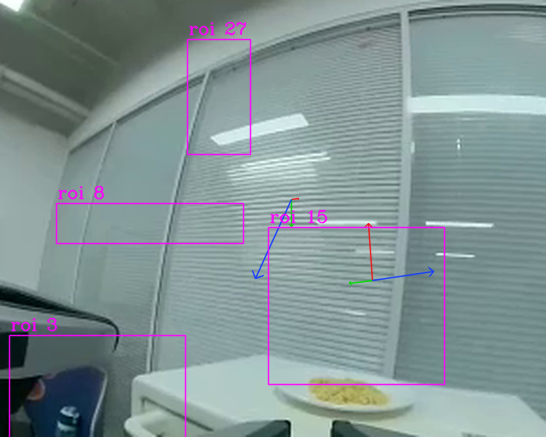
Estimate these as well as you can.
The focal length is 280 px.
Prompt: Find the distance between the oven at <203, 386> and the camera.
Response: around 0.25m

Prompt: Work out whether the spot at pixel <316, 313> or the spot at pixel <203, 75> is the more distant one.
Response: the spot at pixel <203, 75>

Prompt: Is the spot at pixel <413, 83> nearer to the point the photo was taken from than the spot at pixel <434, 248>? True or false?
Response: false

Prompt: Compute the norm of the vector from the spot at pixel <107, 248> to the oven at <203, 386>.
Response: around 1.73m

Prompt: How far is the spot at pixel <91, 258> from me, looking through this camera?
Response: around 1.80m

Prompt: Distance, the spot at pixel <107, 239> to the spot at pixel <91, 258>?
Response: around 0.25m

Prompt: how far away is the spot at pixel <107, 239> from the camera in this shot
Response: around 1.71m

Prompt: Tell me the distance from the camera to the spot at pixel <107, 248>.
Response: around 1.68m

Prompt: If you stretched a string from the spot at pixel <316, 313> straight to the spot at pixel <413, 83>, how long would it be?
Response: around 0.87m

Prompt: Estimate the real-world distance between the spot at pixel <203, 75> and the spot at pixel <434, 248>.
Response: around 1.57m

